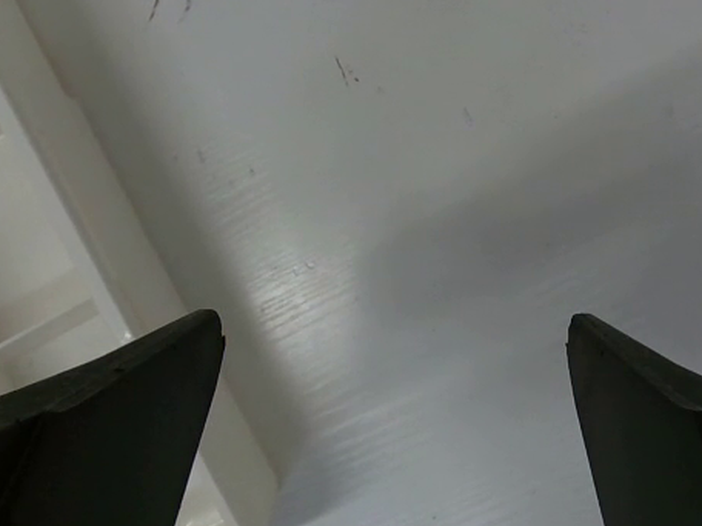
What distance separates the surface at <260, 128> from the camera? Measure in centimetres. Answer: About 25.8 centimetres
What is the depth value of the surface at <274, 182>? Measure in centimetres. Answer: About 25.8 centimetres
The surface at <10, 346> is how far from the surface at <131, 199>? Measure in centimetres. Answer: About 7.5 centimetres
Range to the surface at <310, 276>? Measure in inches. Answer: About 10.1 inches
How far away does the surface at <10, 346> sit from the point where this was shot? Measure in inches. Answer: About 10.1 inches
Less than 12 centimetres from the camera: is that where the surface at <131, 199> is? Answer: No
